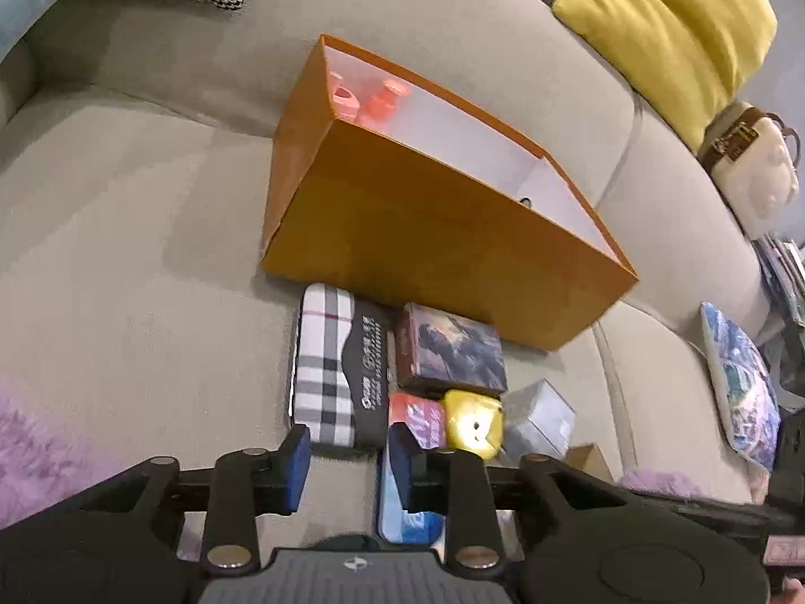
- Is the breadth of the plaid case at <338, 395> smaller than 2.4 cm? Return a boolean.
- false
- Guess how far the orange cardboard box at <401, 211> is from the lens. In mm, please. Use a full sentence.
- The depth of the orange cardboard box at <401, 211> is 233 mm.
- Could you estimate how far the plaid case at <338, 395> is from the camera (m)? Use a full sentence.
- Measured from the camera, the plaid case at <338, 395> is 0.235 m away.
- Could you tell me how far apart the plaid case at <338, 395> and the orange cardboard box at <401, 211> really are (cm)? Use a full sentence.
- Taking depth into account, the plaid case at <338, 395> and the orange cardboard box at <401, 211> are 10.9 cm apart.
